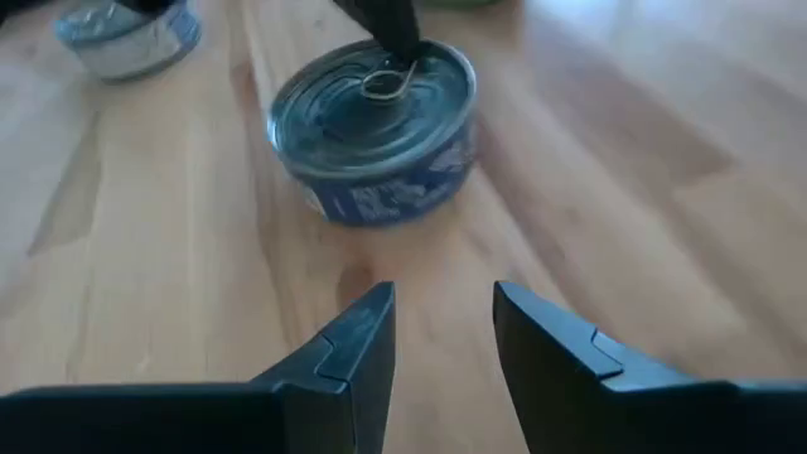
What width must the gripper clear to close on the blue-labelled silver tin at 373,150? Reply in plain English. Just about 0.078 m.
